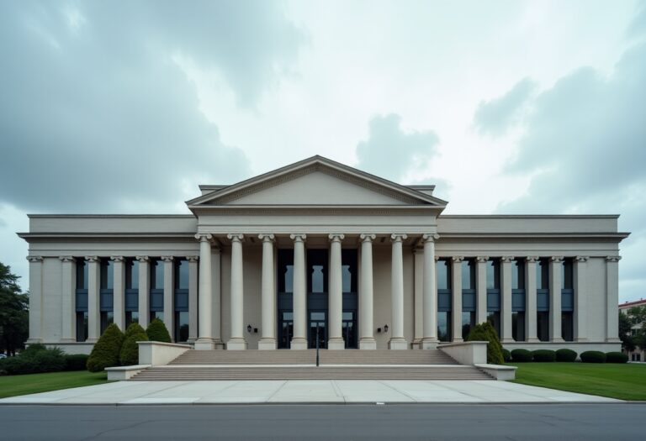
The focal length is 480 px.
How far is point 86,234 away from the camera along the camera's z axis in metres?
44.9

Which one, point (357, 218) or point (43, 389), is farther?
point (357, 218)

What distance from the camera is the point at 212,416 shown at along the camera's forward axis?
14.8 metres

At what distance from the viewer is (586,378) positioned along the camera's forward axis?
26.9 meters

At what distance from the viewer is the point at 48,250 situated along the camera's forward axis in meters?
45.2

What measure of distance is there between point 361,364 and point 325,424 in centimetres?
2075

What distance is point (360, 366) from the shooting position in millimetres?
28703

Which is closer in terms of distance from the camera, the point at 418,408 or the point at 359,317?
the point at 418,408

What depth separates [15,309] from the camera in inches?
2323

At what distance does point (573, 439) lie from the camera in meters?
11.1

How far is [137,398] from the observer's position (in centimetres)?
1905

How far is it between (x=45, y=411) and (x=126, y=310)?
1204 inches

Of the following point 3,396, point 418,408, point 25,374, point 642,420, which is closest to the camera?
point 642,420

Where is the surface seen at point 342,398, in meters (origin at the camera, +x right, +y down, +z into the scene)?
(0.76, 6.90, 18.55)

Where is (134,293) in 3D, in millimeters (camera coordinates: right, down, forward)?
(-18046, 6993, 45812)

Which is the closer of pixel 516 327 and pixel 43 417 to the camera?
pixel 43 417

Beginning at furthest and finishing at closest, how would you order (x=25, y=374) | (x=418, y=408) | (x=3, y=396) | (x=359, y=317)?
(x=359, y=317) → (x=25, y=374) → (x=3, y=396) → (x=418, y=408)

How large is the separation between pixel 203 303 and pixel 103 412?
23.8m

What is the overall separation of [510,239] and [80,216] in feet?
135

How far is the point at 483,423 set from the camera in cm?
1338

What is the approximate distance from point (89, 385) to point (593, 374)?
96.3 feet

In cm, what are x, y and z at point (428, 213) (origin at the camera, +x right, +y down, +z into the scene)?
(881, -56, 4000)

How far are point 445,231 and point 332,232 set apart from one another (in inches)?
480
